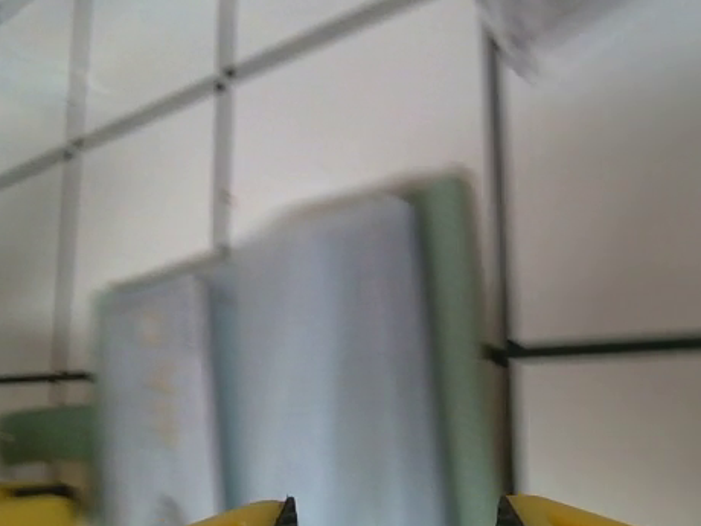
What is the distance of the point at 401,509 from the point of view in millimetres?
147

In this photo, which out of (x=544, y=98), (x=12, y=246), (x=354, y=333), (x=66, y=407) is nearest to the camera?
(x=544, y=98)

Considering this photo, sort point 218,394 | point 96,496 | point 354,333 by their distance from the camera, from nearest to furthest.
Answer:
point 354,333 → point 218,394 → point 96,496

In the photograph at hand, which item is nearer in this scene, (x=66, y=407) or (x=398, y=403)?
(x=398, y=403)

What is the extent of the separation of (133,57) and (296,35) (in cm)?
9.5

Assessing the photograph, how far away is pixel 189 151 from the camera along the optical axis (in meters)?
0.225

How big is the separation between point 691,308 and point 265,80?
149mm

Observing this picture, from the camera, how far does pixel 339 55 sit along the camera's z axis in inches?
7.35

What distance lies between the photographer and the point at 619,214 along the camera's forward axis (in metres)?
0.127

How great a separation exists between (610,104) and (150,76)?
18.4cm

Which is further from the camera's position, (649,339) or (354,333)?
(354,333)

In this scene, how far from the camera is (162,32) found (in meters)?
0.249

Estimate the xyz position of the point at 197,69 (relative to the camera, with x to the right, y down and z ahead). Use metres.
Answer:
(-0.056, -0.071, 0.231)

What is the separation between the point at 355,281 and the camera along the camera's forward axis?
168 mm

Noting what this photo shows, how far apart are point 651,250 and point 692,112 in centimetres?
2.9

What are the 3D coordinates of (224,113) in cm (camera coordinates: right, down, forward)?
(-4.3, -5.1, 21.6)

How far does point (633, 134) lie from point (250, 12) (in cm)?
14.2

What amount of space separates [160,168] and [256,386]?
0.324 feet

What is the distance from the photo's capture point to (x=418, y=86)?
0.166m

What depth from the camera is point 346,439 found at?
0.161m

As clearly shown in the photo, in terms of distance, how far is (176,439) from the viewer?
0.204 meters

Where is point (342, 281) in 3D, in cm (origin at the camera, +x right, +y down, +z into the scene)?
(-0.2, 0.5, 17.1)
